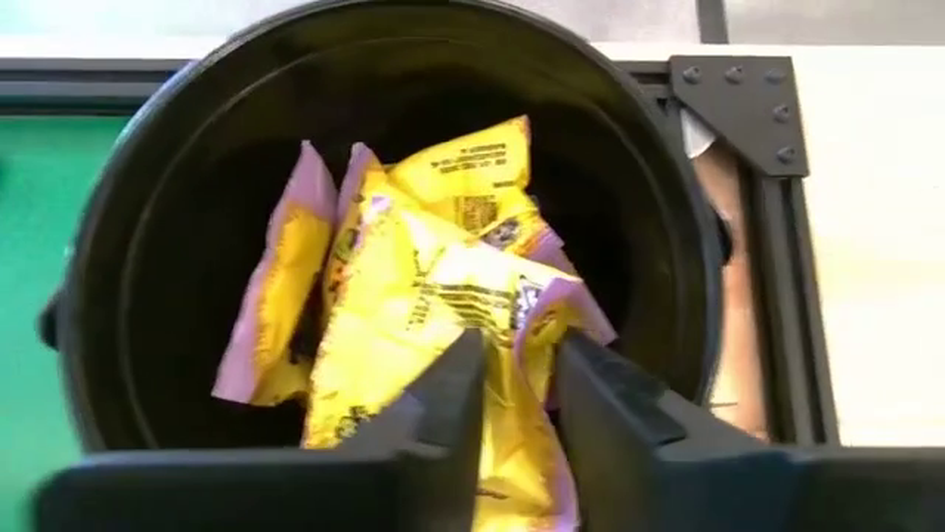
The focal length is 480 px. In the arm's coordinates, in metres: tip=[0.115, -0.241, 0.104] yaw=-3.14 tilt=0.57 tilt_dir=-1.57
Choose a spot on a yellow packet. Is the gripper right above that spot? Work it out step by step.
Yellow packet: pixel (428, 281)
Spot straight below the gripper: (527, 348)
Gap right in the picture ≈ -0.023 m
Gap up in the picture ≈ 0.016 m
Picture right, in the arm's axes = (cos(yaw), sin(yaw)) = (cos(-3.14), sin(-3.14)) = (-1.000, -0.002)
Picture up, in the arm's axes = (-sin(yaw), cos(yaw)) = (0.002, -1.000)
Move = gap right × picture right + gap up × picture up = -0.023 × (-1.000, -0.002) + 0.016 × (0.002, -1.000) = (0.023, -0.016) m
Target = tip + move = (0.115, -0.241) + (0.023, -0.016) = (0.138, -0.257) m
Length of the move = √(0.023² + (-0.016)²) = 0.028 m
Lined up (within 0.02 m)? 0.028 ≥ 0.02, so no
